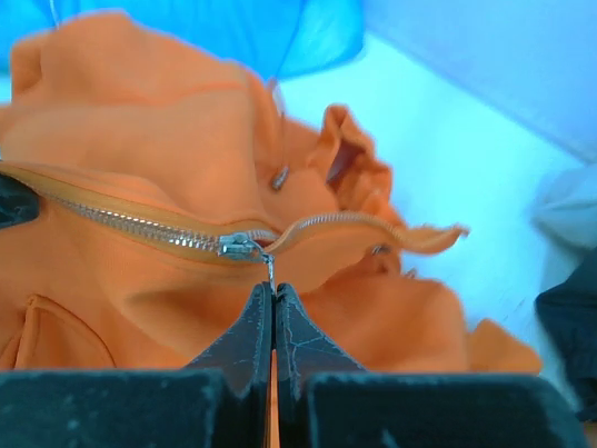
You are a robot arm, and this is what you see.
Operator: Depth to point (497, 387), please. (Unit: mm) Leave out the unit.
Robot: 34
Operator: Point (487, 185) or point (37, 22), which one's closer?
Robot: point (37, 22)
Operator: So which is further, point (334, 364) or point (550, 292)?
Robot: point (550, 292)
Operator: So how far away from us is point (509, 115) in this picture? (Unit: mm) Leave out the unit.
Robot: 573
